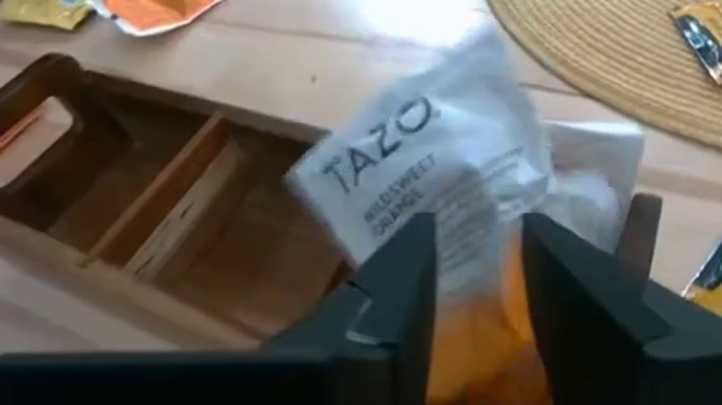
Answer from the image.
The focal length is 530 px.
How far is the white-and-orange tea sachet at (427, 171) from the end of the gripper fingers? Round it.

2cm

